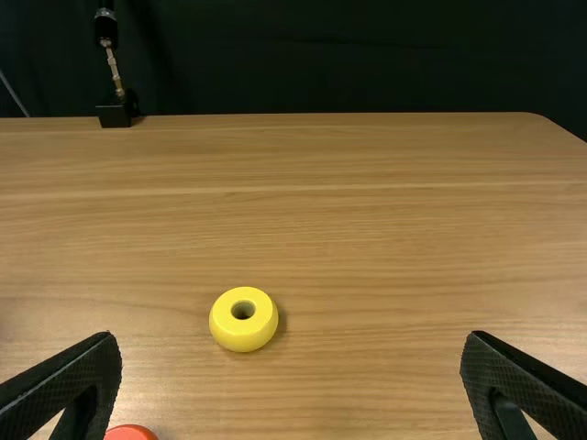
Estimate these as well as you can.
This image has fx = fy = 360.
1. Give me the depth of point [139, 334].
Point [139, 334] sits about 25.9 cm away.
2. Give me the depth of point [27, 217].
Point [27, 217] sits about 36.9 cm away.
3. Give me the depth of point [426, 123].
Point [426, 123] sits about 56.5 cm away.
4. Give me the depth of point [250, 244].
Point [250, 244] sits about 33.7 cm away.
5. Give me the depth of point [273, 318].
Point [273, 318] sits about 24.8 cm away.
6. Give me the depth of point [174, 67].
Point [174, 67] sits about 64.7 cm away.
